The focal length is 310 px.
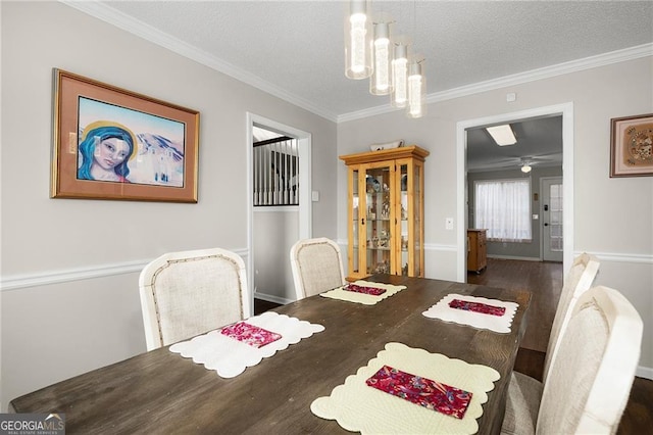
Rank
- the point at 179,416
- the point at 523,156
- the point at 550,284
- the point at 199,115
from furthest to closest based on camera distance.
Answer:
the point at 523,156, the point at 550,284, the point at 199,115, the point at 179,416

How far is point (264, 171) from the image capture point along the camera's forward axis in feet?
14.5

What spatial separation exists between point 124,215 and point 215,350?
1446 millimetres

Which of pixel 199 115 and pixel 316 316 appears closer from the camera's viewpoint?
pixel 316 316

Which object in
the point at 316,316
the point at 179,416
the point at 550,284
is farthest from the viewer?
the point at 550,284

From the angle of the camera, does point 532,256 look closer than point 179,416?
No

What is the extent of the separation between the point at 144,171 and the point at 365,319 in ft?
5.75

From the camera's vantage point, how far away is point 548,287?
202 inches

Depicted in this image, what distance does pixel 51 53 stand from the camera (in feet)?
5.65

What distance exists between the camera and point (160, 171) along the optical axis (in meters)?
2.18

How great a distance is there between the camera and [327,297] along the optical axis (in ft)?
5.41

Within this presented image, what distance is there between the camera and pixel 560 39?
2260 mm

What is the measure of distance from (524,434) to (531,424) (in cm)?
6

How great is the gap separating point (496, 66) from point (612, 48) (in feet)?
2.57

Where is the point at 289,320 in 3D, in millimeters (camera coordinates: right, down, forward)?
(-156, 428, 1299)

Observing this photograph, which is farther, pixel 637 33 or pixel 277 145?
pixel 277 145

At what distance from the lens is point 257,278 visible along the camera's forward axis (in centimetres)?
435

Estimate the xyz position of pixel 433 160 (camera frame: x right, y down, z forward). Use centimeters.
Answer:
(113, -60, 331)

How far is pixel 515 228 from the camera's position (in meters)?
8.12

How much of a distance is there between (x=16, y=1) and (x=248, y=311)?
6.58 ft

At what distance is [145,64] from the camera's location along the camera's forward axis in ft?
7.02

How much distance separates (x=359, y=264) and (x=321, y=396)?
2.84 m

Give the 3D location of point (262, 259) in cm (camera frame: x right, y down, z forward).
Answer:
(-89, 59, 432)
